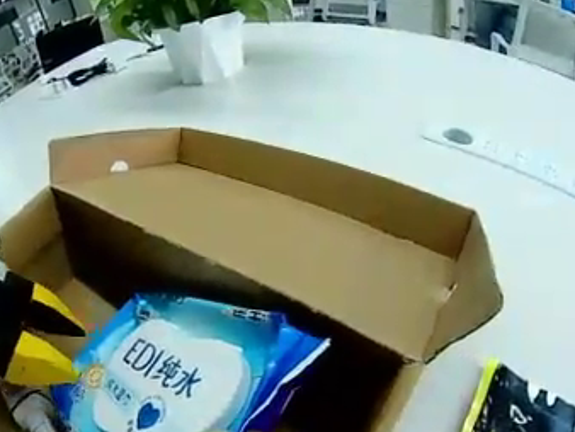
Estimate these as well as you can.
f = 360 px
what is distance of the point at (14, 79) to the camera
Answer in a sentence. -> From where the picture was taken, the point at (14, 79) is about 421 centimetres away.
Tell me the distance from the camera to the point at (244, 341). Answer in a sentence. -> The range from the camera to the point at (244, 341) is 15 centimetres.
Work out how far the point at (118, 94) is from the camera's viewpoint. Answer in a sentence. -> The distance from the camera to the point at (118, 94) comes out to 70 centimetres.
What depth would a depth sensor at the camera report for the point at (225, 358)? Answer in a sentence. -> From the lens, the point at (225, 358) is about 14 centimetres away.
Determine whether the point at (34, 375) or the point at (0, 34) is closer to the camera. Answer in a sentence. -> In the depth comparison of the point at (34, 375) and the point at (0, 34), the closer one is the point at (34, 375).
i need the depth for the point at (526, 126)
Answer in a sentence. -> In this image, the depth of the point at (526, 126) is roughly 44 centimetres.
